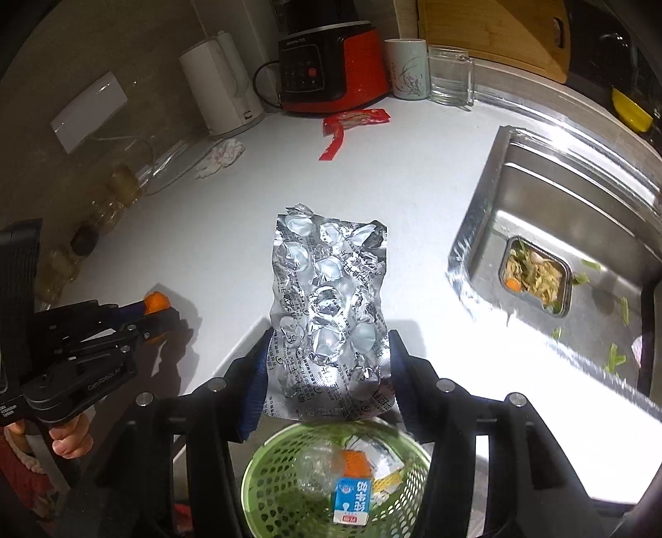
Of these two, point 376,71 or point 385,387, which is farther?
point 376,71

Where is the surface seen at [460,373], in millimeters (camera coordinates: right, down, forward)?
(91, 70, 151)

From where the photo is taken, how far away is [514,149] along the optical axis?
33.4 cm

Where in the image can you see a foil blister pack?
(329, 315)

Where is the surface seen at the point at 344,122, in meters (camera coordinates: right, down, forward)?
(0.023, -0.252, 0.376)

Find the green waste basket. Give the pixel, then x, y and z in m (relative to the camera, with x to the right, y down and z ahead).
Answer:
(265, 476), at (-0.096, 0.302, 0.279)

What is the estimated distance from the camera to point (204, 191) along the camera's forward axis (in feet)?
1.213

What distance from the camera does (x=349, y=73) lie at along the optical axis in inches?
14.09

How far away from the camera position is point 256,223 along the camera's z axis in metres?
0.285

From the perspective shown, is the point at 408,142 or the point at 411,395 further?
the point at 408,142

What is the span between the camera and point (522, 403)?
5.7cm

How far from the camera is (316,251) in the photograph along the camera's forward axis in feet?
0.462

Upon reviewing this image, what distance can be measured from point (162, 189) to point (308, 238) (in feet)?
1.590

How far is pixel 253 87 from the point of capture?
45.5cm

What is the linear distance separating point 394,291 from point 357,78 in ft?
1.358

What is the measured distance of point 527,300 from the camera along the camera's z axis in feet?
1.142

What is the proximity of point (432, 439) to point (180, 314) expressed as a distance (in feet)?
0.841

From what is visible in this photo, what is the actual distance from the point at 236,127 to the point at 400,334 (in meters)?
0.551

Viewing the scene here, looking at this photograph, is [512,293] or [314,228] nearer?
[314,228]
